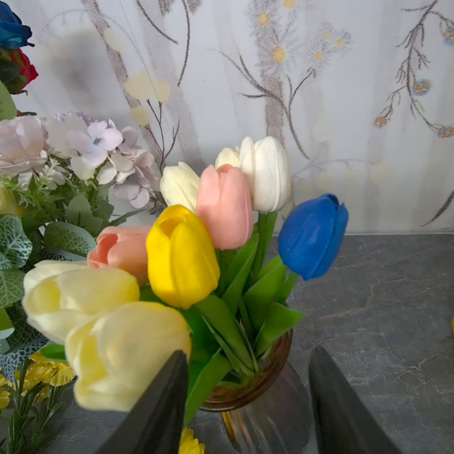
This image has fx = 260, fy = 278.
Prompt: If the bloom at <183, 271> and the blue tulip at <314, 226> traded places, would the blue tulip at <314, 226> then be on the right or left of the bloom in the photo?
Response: Left

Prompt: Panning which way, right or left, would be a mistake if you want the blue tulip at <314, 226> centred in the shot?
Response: Left

